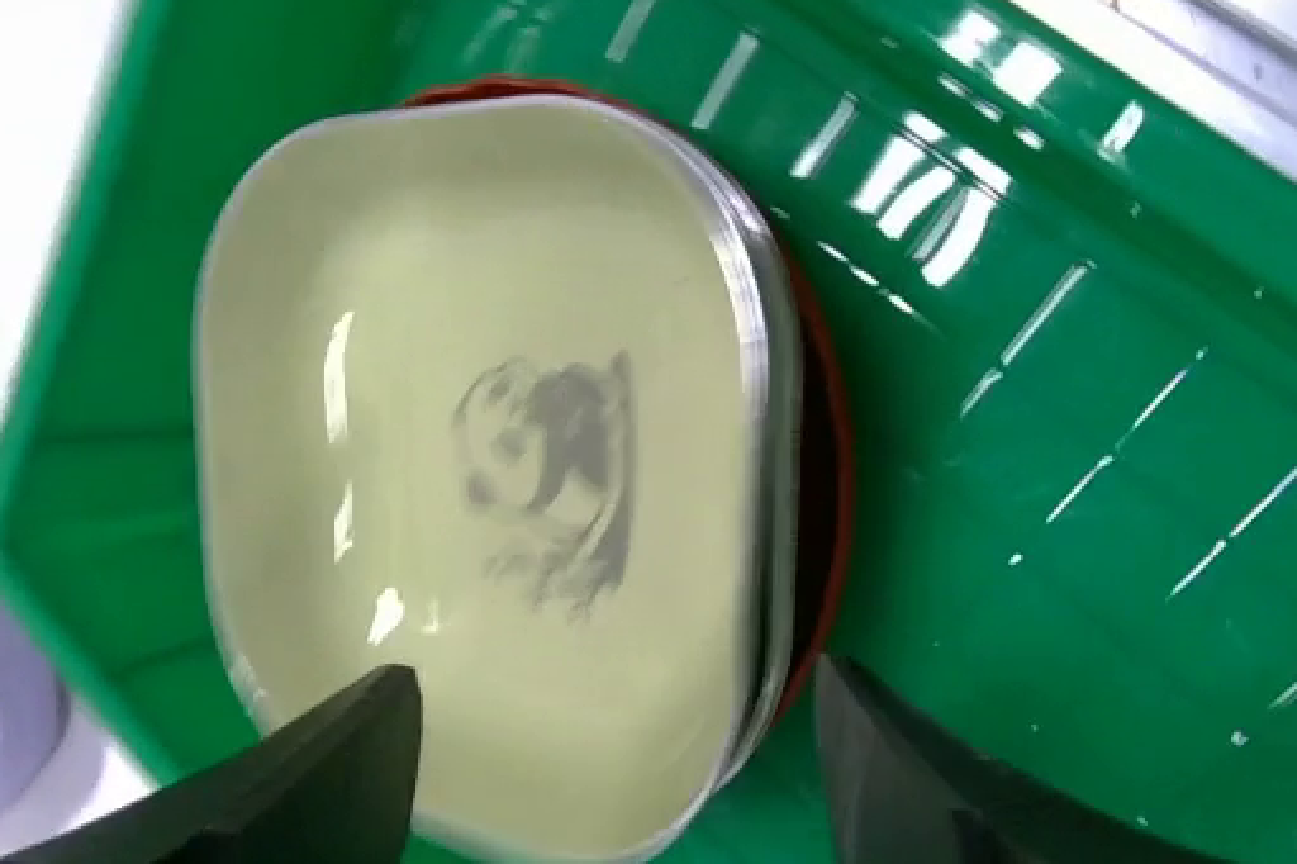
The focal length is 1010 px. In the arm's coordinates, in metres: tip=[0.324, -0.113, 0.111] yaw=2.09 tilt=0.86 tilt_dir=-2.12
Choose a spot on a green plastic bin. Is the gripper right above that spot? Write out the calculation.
Green plastic bin: at (1158, 391)
Going straight down, the gripper lands at: (714, 635)
Offset right in the picture ≈ 0.066 m
Offset up in the picture ≈ 0.042 m
Picture right, in the arm's axes = (cos(yaw), sin(yaw)) = (cos(2.09), sin(2.09)) = (-0.496, 0.868)
Picture up, in the arm's axes = (-sin(yaw), cos(yaw)) = (-0.868, -0.496)
Move = offset right × picture right + offset up × picture up = 0.066 × (-0.496, 0.868) + 0.042 × (-0.868, -0.496) = (-0.069, 0.036) m
New position = tip + move = (0.324, -0.113) + (-0.069, 0.036) = (0.255, -0.077) m
Distance to move = √((-0.069)² + 0.036²) = 0.078 m
Lined up (within 0.02 m)? 0.078 ≥ 0.02, so no
